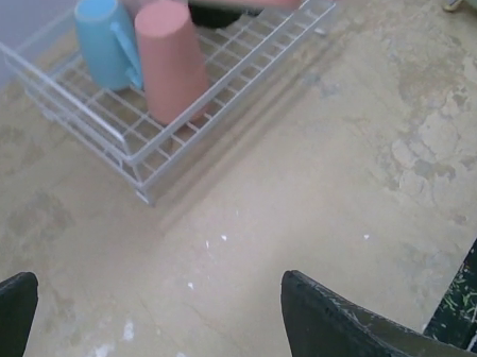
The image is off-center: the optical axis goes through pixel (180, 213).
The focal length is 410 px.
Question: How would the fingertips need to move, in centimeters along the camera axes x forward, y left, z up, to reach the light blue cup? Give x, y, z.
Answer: [36.3, 8.5, 24.8]

